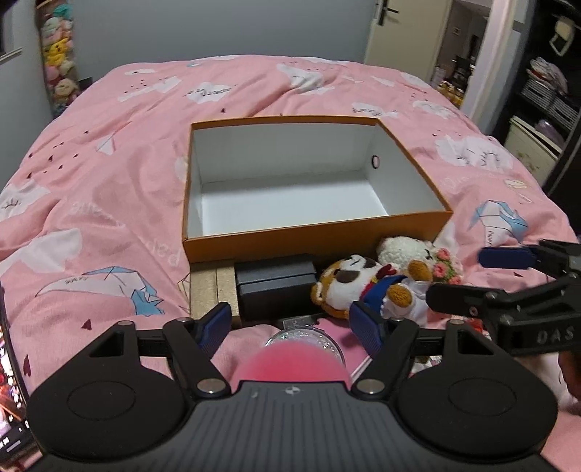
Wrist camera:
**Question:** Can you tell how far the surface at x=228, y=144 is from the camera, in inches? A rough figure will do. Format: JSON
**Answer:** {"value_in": 15}

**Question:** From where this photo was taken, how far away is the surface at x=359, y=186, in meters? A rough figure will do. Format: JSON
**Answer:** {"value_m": 0.46}

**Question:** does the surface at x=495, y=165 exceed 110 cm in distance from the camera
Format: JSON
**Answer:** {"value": false}

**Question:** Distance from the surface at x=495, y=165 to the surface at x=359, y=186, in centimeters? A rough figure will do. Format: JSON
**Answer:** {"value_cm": 36}

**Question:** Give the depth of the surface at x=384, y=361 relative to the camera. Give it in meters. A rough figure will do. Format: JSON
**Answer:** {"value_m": 0.07}

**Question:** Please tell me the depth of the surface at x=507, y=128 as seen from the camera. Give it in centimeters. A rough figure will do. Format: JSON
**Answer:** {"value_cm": 154}

